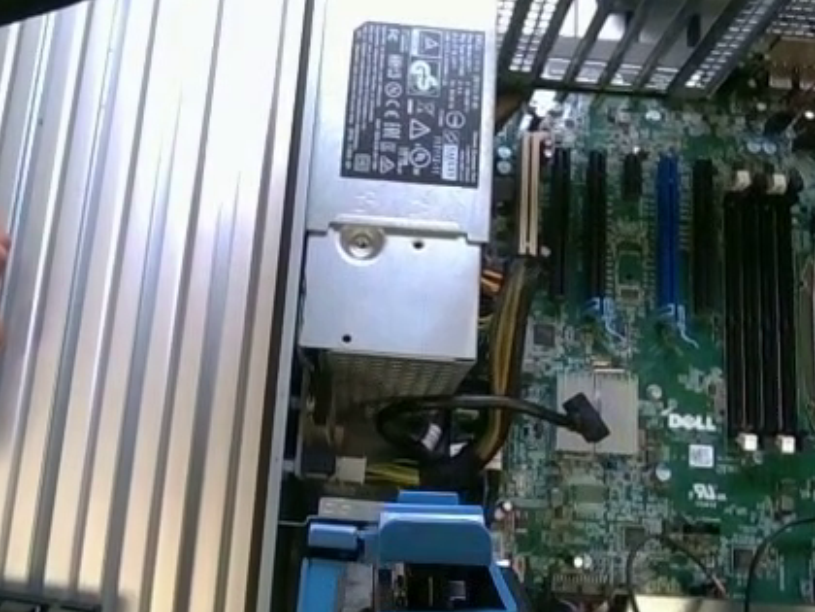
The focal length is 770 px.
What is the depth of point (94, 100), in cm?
46.2
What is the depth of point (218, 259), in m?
0.448
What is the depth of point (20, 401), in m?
0.432
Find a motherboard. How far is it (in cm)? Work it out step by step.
Pixel: (759, 302)
Endpoints: (743, 100), (743, 593)
Apparent size = 593 - 100 = 493 px
Physical size ≈ 28.7 cm
Depth = focal length * physical size / apparent size = 770 * 28.7 / 493 = 44.8 cm
